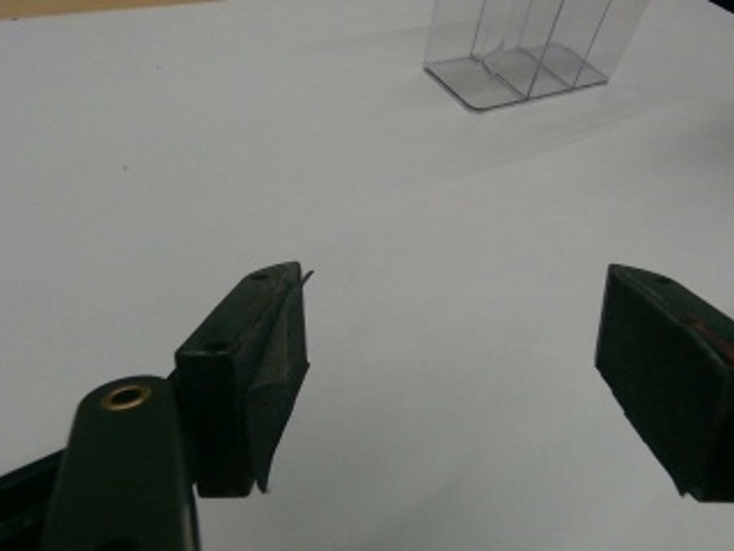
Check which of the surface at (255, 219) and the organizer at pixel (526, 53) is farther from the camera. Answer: organizer at pixel (526, 53)
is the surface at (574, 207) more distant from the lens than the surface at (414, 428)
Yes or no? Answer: yes
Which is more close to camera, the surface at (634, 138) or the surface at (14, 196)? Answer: surface at (14, 196)
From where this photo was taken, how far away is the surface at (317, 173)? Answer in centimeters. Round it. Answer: 25
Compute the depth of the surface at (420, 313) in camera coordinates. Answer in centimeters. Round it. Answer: 20
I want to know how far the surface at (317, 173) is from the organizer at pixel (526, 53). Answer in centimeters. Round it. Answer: 15
